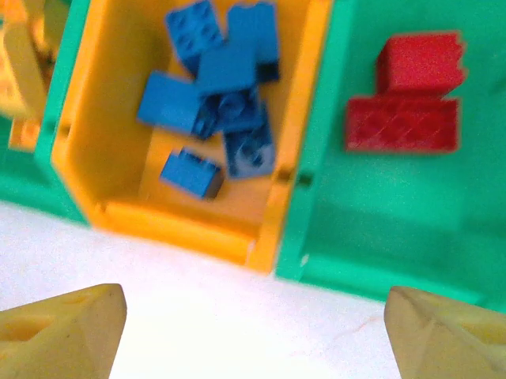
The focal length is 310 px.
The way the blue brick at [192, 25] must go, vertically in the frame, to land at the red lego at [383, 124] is down.
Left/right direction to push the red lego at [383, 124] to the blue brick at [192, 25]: left.
